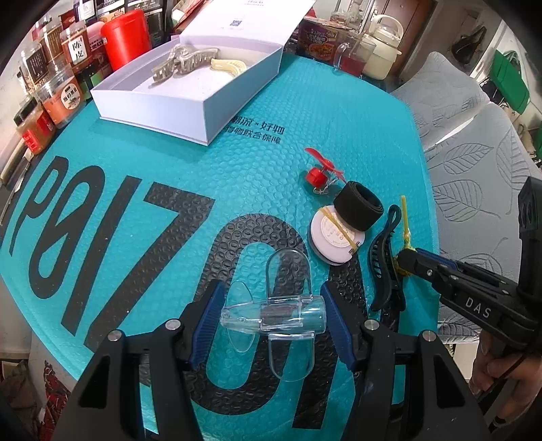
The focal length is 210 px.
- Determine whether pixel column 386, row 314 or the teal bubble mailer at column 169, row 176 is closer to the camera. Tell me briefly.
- Pixel column 386, row 314 is nearer.
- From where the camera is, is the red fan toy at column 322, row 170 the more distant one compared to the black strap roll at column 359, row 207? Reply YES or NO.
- YES
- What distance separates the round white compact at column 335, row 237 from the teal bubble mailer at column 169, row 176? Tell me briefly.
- It's about 16.8 centimetres.
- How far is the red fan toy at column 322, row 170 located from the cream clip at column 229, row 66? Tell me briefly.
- 26.1 centimetres
